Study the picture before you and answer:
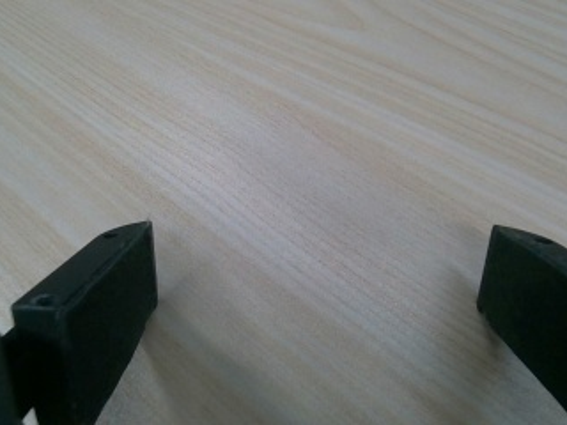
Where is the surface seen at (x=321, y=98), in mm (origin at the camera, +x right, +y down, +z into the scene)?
(13, -40, 136)

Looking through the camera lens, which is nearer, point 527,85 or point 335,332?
point 335,332

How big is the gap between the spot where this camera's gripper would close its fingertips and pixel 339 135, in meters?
0.037

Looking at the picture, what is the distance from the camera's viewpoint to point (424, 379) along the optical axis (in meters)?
0.093

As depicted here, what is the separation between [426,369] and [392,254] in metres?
0.031

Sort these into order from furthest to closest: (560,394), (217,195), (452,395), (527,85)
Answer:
(527,85) > (217,195) > (452,395) > (560,394)

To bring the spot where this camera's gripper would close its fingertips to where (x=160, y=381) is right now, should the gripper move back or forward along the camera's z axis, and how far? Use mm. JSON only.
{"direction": "back", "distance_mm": 21}

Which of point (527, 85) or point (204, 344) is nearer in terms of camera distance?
point (204, 344)

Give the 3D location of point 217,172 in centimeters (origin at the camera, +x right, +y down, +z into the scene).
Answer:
(-2.1, -1.2, 12.1)

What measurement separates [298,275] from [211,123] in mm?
61

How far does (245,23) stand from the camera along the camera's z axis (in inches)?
6.11

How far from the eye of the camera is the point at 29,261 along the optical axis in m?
0.106

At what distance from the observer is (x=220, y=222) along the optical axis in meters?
0.112

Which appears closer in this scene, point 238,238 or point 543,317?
point 543,317

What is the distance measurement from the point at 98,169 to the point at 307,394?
0.091m

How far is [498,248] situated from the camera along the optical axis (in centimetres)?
8.3

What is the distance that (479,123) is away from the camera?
0.431 ft

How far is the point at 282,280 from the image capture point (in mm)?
104

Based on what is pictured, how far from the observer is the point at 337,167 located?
12.2 centimetres

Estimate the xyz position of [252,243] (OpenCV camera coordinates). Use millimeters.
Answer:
(-9, 9, 109)

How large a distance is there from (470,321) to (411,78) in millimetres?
88

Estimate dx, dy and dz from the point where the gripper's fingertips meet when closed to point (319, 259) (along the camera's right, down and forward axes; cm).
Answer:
(0.2, 0.7, -0.5)

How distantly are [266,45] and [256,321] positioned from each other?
10.6 cm

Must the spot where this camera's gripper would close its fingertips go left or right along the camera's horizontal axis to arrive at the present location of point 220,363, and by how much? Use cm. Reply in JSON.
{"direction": "left", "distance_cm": 2.3}

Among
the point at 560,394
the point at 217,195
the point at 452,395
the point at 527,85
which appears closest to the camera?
the point at 560,394

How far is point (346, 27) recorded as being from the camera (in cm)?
15.4

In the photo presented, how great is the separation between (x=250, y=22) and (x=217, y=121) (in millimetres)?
53
